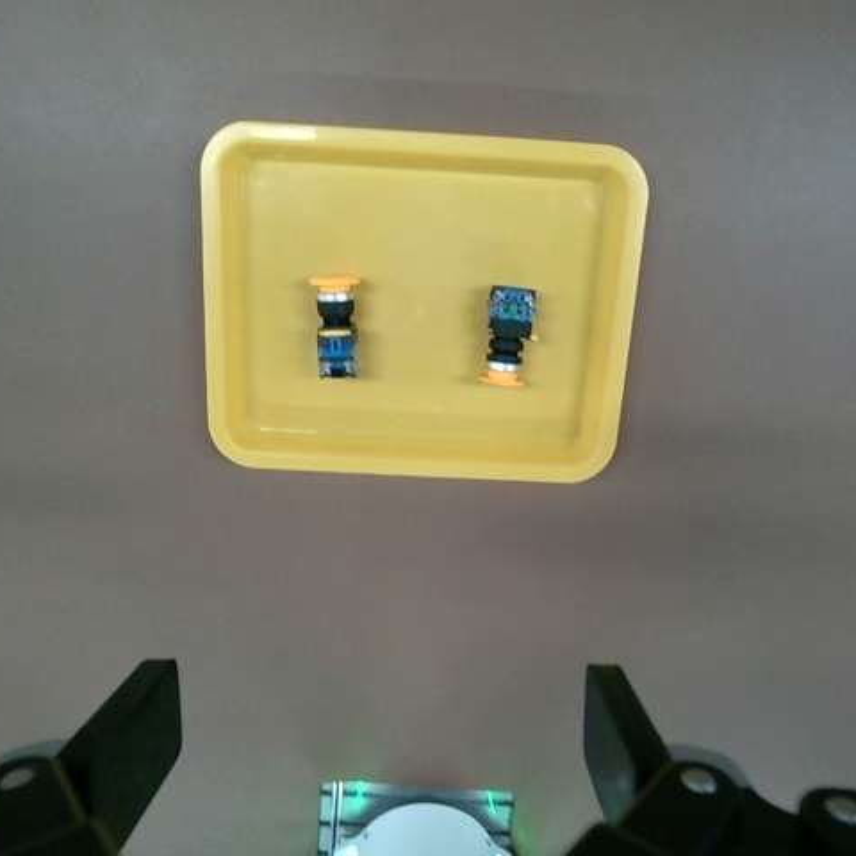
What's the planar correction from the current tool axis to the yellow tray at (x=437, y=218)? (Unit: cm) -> 1.6 cm right, 18.2 cm up.
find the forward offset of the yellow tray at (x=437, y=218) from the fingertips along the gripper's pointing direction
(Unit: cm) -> Roughly 40.4 cm.
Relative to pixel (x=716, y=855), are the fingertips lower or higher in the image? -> Higher.
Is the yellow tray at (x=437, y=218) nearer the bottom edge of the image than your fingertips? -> No.
